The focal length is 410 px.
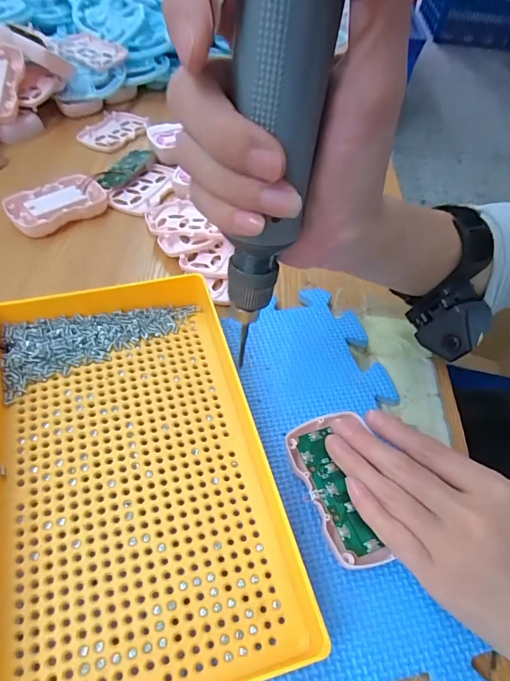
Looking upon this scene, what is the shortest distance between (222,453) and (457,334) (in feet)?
0.537

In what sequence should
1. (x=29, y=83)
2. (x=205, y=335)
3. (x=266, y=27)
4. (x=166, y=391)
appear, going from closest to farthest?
(x=266, y=27) < (x=166, y=391) < (x=205, y=335) < (x=29, y=83)

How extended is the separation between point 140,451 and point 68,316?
0.117 m

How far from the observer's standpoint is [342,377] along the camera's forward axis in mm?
299

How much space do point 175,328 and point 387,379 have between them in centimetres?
16.0

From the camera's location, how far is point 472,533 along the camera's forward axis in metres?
0.183

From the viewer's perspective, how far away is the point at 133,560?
19.7 cm

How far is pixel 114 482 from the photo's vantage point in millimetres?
223

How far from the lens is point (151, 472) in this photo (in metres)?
0.228

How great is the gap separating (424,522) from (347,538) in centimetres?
4.0

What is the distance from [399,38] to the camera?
134mm

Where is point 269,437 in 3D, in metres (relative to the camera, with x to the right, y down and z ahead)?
(0.009, 0.065, 0.262)

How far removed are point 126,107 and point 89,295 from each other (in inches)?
16.03

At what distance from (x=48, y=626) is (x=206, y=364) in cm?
17.1

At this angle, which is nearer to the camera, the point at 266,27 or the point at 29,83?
the point at 266,27

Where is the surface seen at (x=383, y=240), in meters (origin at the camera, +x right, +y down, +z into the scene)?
(0.061, -0.047, 0.205)

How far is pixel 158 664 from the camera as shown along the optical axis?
0.169 metres

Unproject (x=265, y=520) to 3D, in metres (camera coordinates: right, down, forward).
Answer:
(0.005, 0.099, 0.215)

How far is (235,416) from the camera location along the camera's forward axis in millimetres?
258

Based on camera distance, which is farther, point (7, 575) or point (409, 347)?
point (409, 347)

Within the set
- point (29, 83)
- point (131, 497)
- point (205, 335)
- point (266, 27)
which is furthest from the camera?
point (29, 83)

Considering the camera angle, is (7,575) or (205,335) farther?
(205,335)

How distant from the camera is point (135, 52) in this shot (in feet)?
1.930
